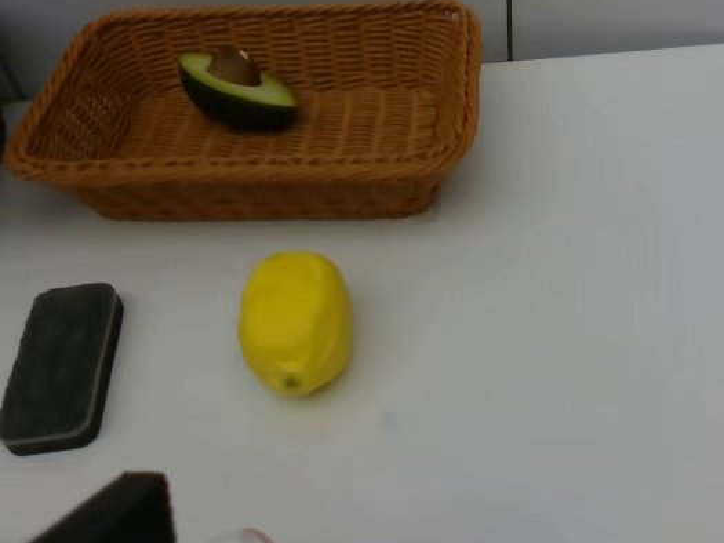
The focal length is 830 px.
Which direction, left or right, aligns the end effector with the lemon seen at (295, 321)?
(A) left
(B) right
(A) left
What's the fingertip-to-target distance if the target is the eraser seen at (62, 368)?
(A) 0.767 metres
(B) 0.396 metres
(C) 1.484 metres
(B) 0.396 metres
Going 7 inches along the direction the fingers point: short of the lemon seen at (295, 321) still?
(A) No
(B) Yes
(B) Yes
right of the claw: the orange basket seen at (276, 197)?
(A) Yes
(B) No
(B) No
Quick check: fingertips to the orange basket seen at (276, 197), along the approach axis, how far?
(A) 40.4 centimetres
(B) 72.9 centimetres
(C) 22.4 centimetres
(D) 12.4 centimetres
(A) 40.4 centimetres
